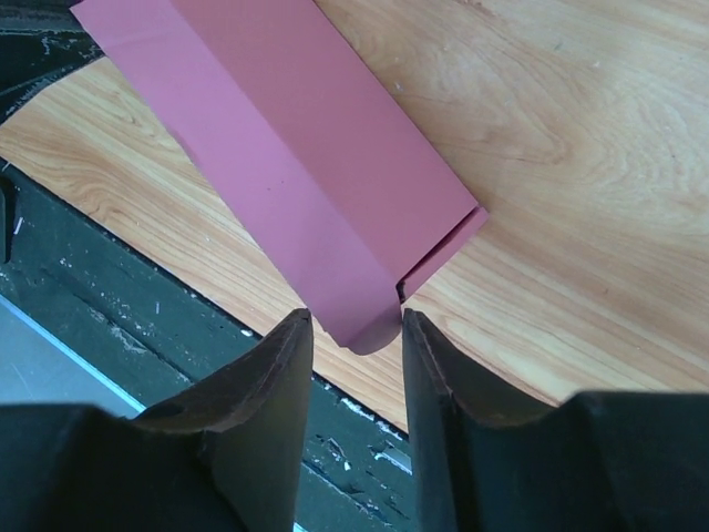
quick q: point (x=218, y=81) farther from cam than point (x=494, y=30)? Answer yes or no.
no

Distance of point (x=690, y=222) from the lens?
6.7 inches

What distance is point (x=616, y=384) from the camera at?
8.0 inches

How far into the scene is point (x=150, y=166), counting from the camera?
10.9 inches

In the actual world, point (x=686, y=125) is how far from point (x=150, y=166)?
10.3 inches

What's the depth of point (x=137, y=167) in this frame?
11.0 inches

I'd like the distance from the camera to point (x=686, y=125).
6.4 inches

